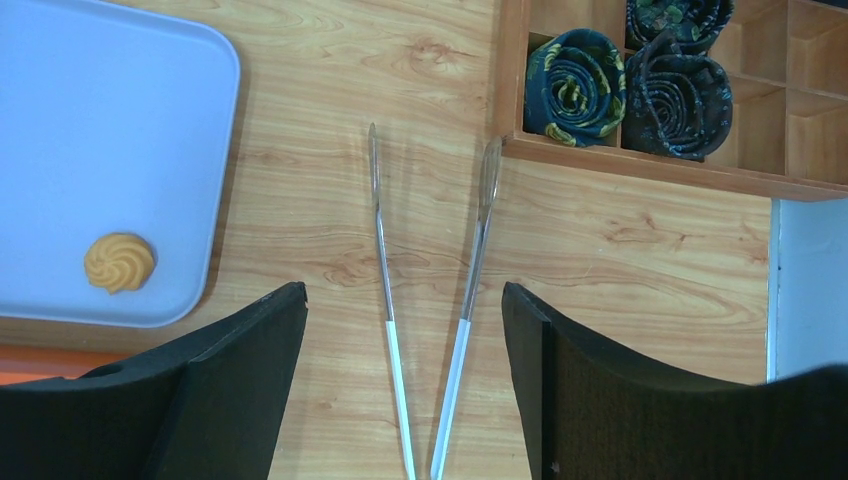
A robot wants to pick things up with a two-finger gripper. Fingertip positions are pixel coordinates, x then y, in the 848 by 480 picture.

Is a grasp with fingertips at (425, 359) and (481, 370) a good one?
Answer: Yes

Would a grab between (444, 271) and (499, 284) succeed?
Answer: No

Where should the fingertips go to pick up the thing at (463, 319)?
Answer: [[435, 367], [469, 373]]

